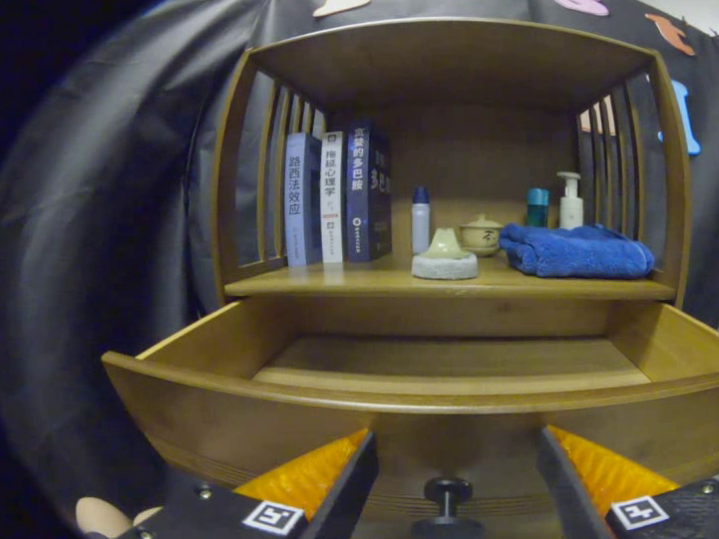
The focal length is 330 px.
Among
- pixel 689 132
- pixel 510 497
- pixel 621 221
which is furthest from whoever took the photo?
pixel 689 132

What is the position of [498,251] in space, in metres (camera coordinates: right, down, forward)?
(0.232, -0.039, 0.520)

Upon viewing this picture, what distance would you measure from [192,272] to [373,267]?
47.9cm

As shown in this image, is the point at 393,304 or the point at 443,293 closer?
the point at 443,293

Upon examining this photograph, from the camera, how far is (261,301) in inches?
16.62

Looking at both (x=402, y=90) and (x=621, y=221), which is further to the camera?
(x=402, y=90)

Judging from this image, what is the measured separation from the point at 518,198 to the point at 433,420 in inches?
23.71

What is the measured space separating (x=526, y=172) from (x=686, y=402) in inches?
23.86

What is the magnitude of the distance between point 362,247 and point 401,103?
1.250 feet

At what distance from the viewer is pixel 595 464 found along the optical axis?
73mm

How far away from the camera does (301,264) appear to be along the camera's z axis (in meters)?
0.528

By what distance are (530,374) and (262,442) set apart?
0.307 metres

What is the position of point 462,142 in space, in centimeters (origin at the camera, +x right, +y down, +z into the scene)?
(19.0, -30.7, 60.9)

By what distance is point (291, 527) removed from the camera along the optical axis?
5.8 cm

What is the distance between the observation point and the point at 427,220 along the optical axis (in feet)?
1.822

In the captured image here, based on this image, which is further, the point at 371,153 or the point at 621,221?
the point at 371,153

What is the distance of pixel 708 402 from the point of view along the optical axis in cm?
8.2

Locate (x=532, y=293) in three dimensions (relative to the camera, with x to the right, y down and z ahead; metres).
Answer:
(0.165, 0.024, 0.283)

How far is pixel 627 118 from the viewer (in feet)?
1.071

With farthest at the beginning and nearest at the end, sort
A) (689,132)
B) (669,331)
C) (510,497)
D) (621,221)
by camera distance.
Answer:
(689,132) > (621,221) > (669,331) > (510,497)

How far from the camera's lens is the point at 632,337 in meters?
0.300

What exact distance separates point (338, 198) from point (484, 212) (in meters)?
0.298

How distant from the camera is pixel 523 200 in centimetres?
59.1
